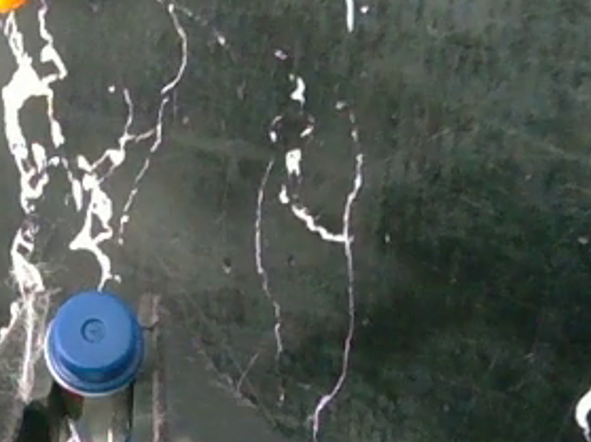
1. distance camera the point at (486, 66)
6.0 inches.
2. What distance separates the point at (443, 182) from the camera?
6.3 inches.
3. From the viewpoint of this shot, is the point at (528, 28) under 2 inches away? True or false?
False.
4. What depth would a depth sensor at the camera report for the point at (15, 356)?
4.3 inches.
5. Compute the depth of the point at (560, 235) in camera coordinates.
6.0 inches.
6. How do the point at (62, 233) and the point at (403, 64) compare, which is closer to the camera?
The point at (403, 64).
7. Please estimate how far the point at (62, 233) lies from the point at (528, 28).
4.6 inches.
